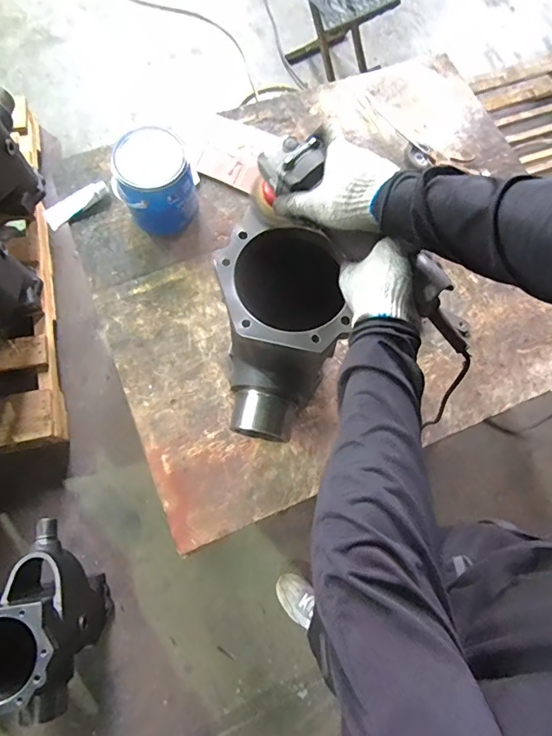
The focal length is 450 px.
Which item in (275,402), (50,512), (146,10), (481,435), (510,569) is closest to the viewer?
(510,569)

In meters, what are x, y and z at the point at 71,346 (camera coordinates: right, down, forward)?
(-0.628, -0.065, 1.386)

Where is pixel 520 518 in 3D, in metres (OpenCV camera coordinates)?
(0.760, 0.467, 1.398)

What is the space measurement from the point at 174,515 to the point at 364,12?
1.800m

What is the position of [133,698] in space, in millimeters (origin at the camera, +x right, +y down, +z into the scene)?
(-376, 873, 1191)

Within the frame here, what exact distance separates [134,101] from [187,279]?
1161 mm

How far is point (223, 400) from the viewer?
92.3 cm

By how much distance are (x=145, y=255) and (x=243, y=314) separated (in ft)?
1.799

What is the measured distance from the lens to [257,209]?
0.574m

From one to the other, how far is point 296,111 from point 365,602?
1161 millimetres

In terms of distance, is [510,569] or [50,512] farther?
[50,512]

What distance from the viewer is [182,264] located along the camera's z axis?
1007mm

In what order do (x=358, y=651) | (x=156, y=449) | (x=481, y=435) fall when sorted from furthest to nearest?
1. (x=481, y=435)
2. (x=156, y=449)
3. (x=358, y=651)

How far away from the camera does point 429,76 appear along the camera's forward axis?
3.975 feet

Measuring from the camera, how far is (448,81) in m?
1.218

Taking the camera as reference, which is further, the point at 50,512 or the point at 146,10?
the point at 146,10

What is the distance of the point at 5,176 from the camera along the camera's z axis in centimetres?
123.1

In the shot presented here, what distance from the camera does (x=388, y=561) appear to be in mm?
290

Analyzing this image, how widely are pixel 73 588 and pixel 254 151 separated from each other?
111.4 cm

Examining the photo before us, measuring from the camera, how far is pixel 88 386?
136.6 centimetres

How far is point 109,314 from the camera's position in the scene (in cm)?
94.9

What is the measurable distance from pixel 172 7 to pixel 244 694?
251.2 centimetres

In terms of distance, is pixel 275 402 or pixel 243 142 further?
pixel 243 142
